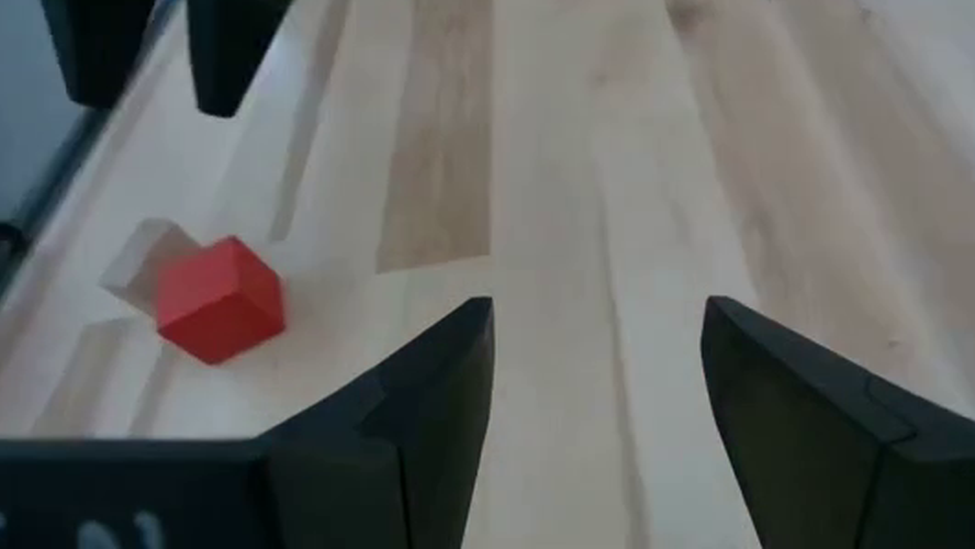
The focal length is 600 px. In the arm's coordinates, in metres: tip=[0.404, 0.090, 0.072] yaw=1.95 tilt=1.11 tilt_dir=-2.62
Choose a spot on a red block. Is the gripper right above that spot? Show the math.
Red block: at (219, 294)
Going straight down, the gripper lands at: (654, 465)
Error right in the picture ≈ -0.136 m
Error up in the picture ≈ 0.056 m
Picture right, in the arm's axes = (cos(yaw), sin(yaw)) = (cos(1.95), sin(1.95)) = (-0.370, 0.929)
Picture up, in the arm's axes = (-sin(yaw), cos(yaw)) = (-0.929, -0.370)
Move = error right * picture right + error up * picture up = -0.136 * (-0.370, 0.929) + 0.056 * (-0.929, -0.370) = (-0.002, -0.147) m
Target = tip + move = (0.404, 0.090) + (-0.002, -0.147) = (0.402, -0.057) m
Length of the move = sqrt((-0.002)^2 + (-0.147)^2) = 0.147 m
Lined up (within 0.02 m)? 0.147 >= 0.02, so no
